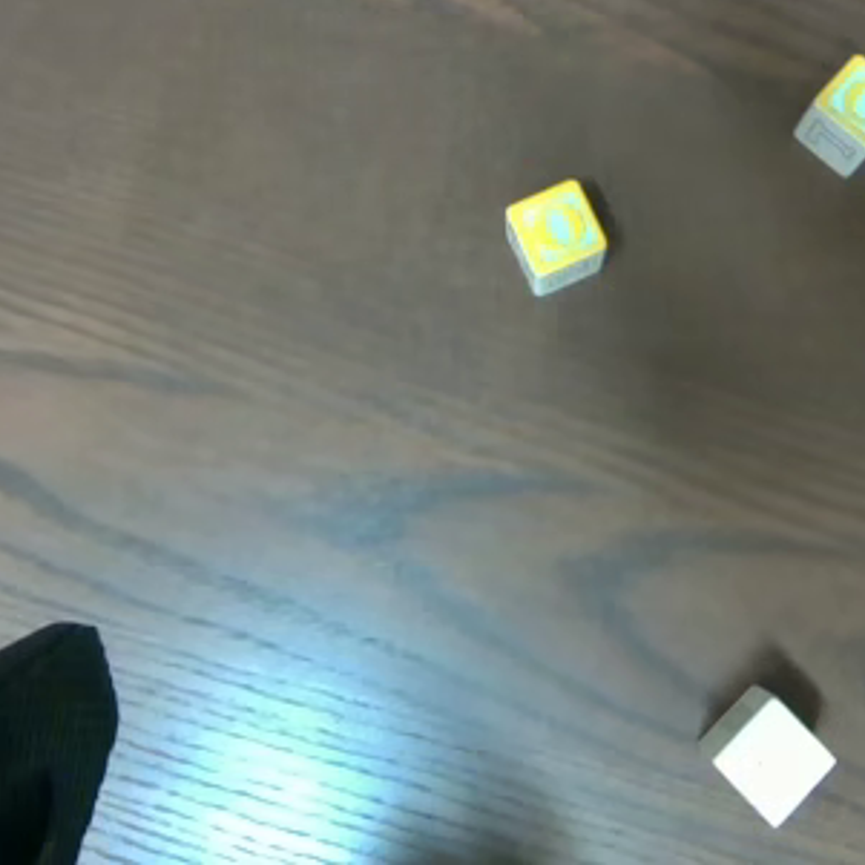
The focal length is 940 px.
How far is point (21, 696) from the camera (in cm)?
8.0
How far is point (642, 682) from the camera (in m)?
0.344
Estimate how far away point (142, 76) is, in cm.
39.2
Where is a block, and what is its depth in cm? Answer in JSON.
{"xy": [762, 748], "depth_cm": 31.2}
